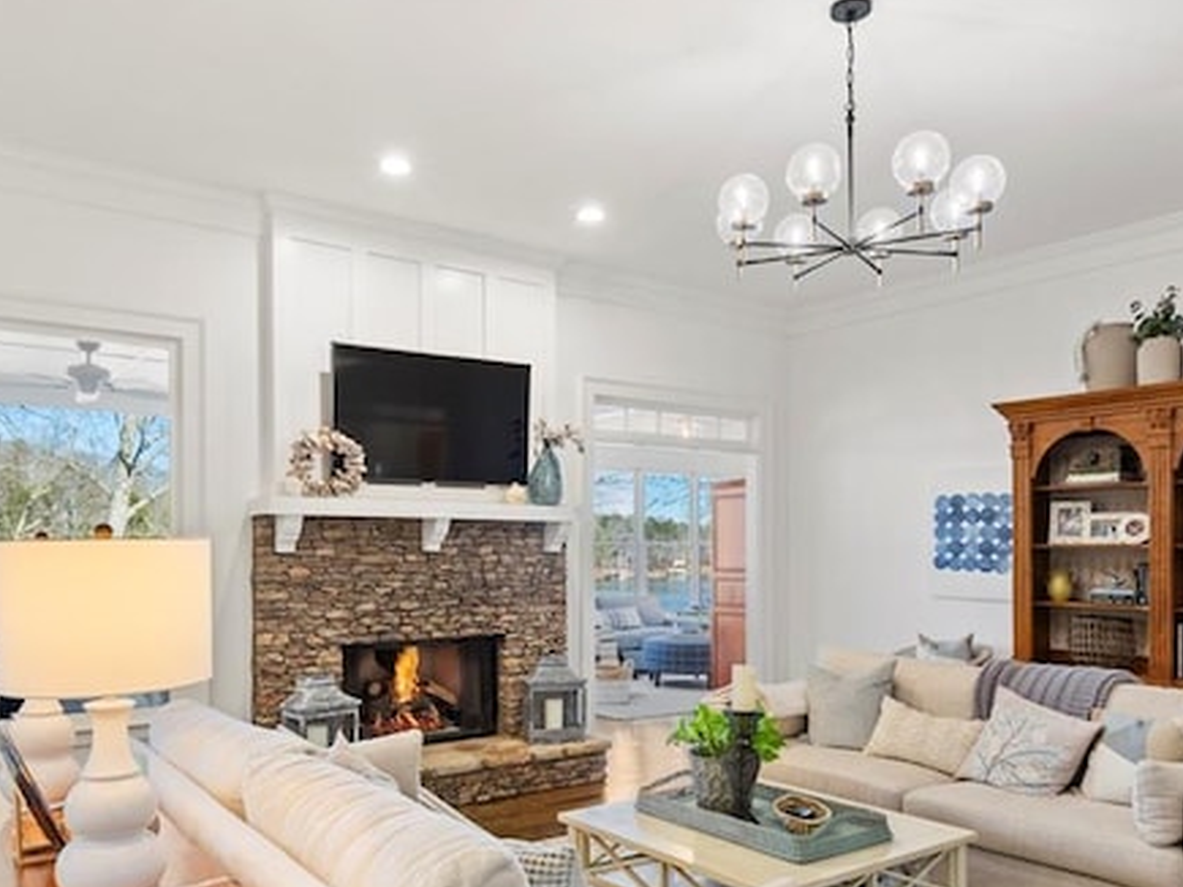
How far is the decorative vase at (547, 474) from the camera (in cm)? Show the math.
Edges: (545, 442), (545, 506)
Real size ~ 37.4 cm
Apparent size = 506 - 442 = 64 px
Focal length ~ 990 px
Distance from the camera = focal length * real size / apparent size = 990 * 37.4 / 64 = 578.5 cm
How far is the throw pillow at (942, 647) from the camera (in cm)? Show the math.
Edges: (915, 648), (976, 648)
Real size ~ 34.0 cm
Apparent size = 976 - 915 = 61 px
Distance from the camera = focal length * real size / apparent size = 990 * 34.0 / 61 = 551.8 cm
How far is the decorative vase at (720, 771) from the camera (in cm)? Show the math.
Edges: (731, 709), (739, 820)
Real size ~ 37.1 cm
Apparent size = sqrt((739 - 731)**2 + (820 - 709)**2) = 111 px
Distance from the camera = focal length * real size / apparent size = 990 * 37.1 / 111 = 330.9 cm
